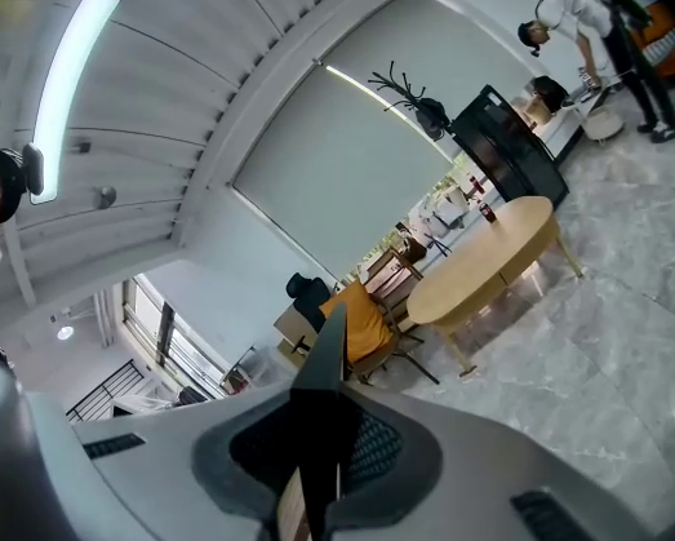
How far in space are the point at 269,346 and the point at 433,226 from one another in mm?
2483

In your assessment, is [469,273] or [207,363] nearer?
[469,273]

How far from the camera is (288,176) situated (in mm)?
2024

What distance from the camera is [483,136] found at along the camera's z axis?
1124mm

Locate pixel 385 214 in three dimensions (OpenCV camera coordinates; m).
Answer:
(0.490, -0.572, 1.970)

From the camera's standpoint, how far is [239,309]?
2.42 m

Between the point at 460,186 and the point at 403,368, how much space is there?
5.884 ft

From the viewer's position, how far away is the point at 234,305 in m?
2.42

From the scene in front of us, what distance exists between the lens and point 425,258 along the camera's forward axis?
5.915 ft

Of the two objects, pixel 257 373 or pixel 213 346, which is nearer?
pixel 257 373

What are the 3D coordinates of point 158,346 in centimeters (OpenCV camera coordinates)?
(-473.3, 192.7, 374.7)

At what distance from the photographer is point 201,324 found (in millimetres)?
2692

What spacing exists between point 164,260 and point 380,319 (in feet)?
8.71

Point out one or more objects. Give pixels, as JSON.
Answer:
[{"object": "person", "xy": [589, 21]}]

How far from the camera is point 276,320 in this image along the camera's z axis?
2.32 metres

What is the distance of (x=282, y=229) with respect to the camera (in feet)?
7.27

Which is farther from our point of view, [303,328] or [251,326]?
[251,326]

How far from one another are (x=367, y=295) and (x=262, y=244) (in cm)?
135.5
